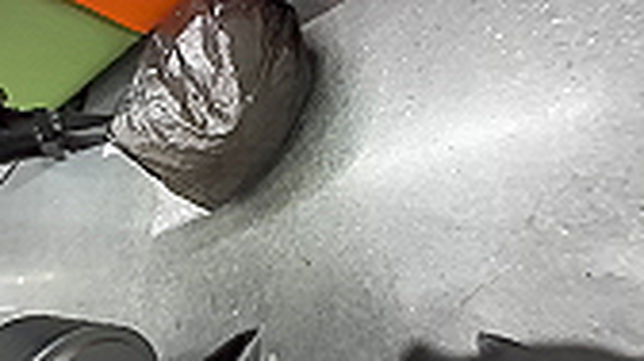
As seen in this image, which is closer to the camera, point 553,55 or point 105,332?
point 105,332

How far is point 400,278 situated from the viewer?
0.48 meters

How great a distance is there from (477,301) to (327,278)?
0.22m

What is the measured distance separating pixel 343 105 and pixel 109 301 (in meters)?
0.81

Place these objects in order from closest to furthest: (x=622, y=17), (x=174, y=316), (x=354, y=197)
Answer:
(x=622, y=17) → (x=354, y=197) → (x=174, y=316)

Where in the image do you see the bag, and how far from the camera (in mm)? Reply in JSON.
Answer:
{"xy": [224, 105], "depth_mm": 471}

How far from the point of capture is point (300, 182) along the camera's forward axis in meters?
0.60

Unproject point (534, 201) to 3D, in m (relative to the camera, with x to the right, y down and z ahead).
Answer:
(0.248, 0.025, 0.403)

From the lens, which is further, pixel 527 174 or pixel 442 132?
pixel 442 132

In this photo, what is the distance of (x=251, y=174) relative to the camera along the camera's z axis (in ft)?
1.93

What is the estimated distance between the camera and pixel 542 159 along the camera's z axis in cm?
40.5

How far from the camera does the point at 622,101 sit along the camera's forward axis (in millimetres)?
371

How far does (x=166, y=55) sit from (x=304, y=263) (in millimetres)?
378

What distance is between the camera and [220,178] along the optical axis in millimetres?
553

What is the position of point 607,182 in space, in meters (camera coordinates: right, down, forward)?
(0.304, 0.002, 0.367)

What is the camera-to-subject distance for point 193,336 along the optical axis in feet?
2.29

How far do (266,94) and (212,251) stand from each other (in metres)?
0.37

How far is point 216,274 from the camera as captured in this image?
0.69 meters
